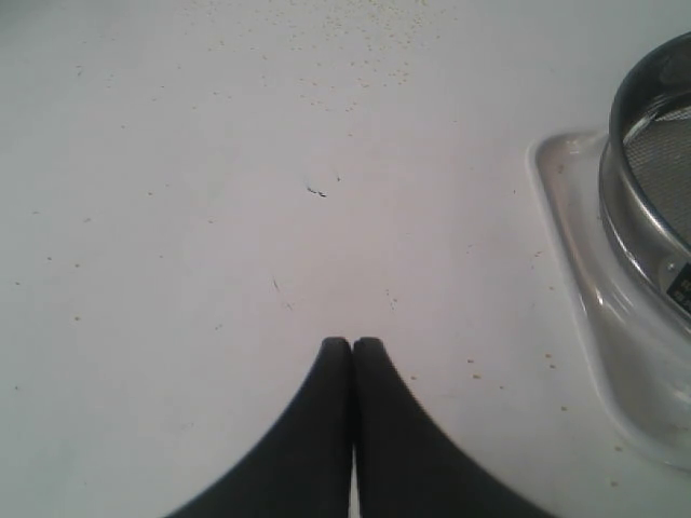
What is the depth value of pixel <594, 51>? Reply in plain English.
Estimated at 388mm.

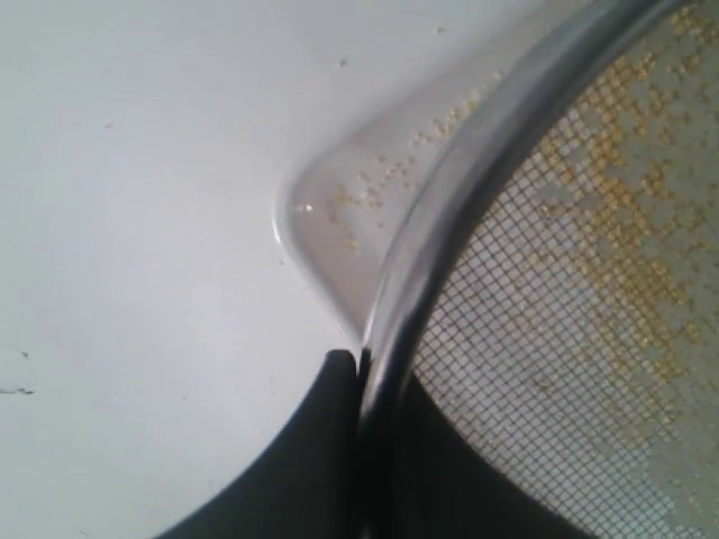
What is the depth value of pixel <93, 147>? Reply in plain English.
Estimated at 196mm.

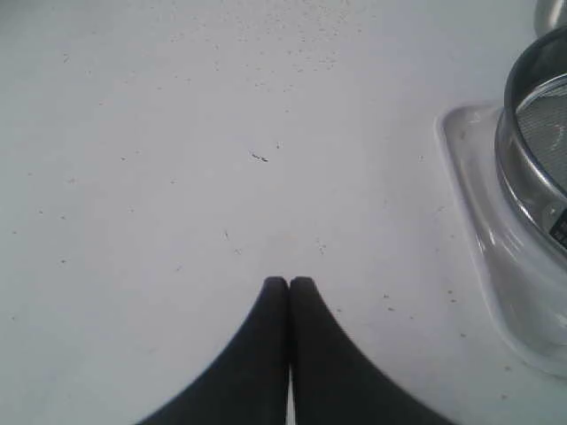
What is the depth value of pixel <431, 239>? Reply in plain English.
Estimated at 255mm.

